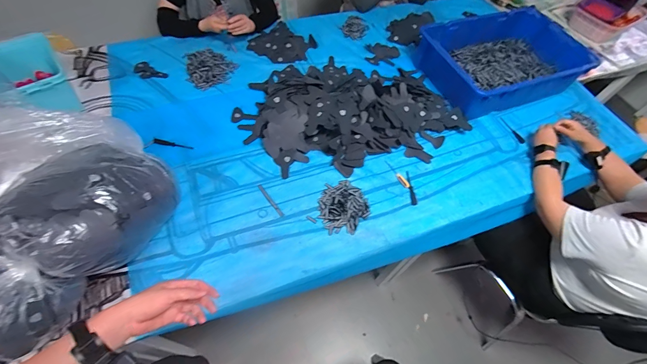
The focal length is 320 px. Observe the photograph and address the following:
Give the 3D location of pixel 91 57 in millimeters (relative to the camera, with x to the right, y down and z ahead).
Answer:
(-1085, -582, 1475)

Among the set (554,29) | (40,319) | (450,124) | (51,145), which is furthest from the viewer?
(554,29)

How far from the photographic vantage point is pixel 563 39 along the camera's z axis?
57.59 inches

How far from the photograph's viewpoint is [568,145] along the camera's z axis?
118.8 centimetres

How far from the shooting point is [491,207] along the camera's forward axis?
1039 mm

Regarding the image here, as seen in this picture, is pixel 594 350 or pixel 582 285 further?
pixel 594 350

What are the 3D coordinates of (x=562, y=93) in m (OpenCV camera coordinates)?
(1.062, -0.395, 1.402)

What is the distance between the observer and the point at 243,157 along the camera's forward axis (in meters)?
1.096

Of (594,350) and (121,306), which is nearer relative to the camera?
(121,306)

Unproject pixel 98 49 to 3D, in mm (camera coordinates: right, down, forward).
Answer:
(-1084, -638, 1526)

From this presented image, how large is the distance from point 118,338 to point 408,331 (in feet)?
4.233

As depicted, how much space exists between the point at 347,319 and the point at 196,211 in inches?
35.54

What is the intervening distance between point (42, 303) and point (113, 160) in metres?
0.343

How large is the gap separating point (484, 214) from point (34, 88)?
1558mm

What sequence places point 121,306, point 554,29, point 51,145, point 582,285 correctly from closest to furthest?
point 121,306 → point 51,145 → point 582,285 → point 554,29

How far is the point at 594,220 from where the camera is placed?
0.910m

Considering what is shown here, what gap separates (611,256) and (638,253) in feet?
0.175

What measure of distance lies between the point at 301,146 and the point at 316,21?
851mm

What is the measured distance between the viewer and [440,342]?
1426 millimetres

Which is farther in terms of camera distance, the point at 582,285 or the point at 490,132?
the point at 490,132

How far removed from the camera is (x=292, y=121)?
105.6cm

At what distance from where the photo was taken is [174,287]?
55.4cm

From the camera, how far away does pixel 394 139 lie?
44.61 inches
